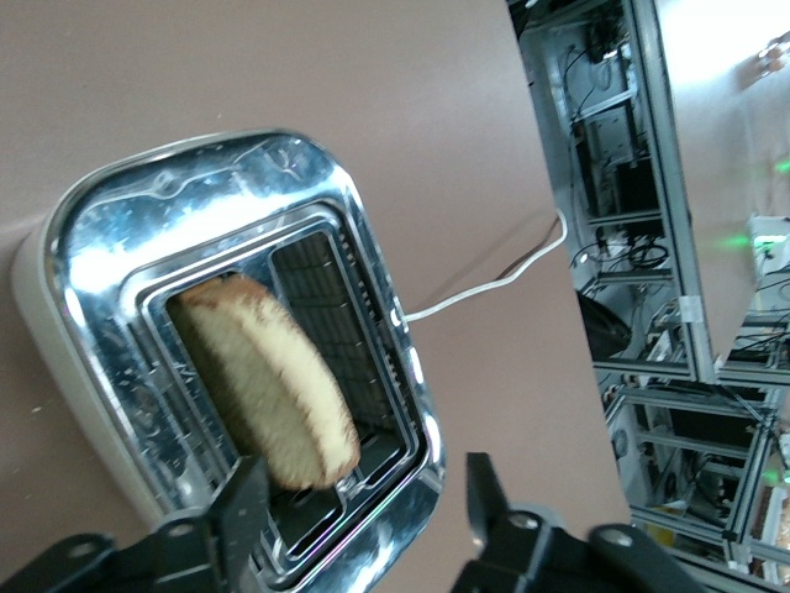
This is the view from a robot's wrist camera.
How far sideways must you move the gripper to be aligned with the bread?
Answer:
Left 4.2 cm.
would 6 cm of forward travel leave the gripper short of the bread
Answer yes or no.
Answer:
No.
